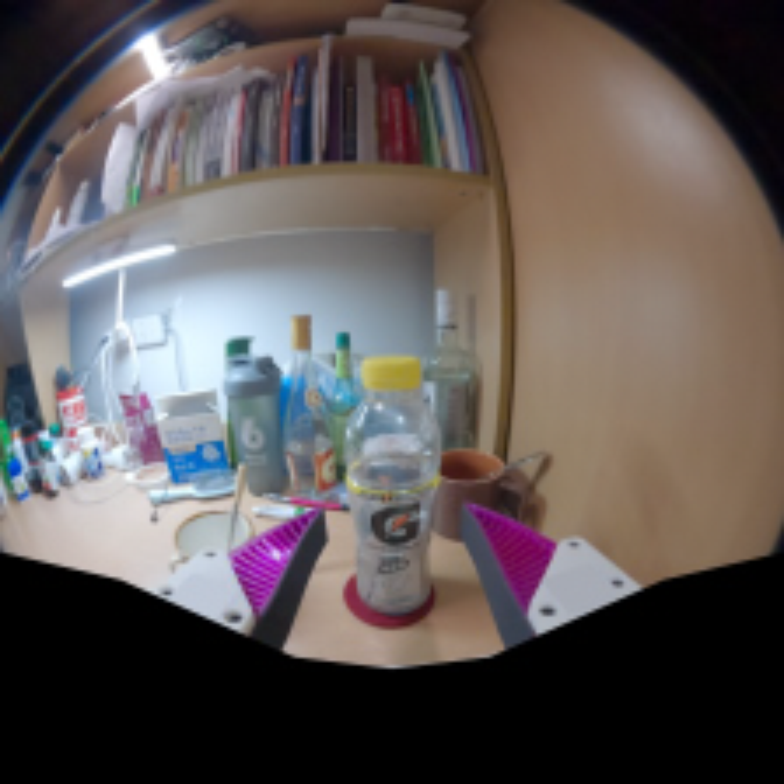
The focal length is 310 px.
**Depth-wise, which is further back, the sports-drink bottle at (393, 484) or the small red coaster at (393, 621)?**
The small red coaster.

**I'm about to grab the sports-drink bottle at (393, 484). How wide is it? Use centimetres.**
Approximately 6.0 centimetres.

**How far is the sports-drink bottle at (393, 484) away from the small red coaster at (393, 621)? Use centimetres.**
Approximately 16.8 centimetres.

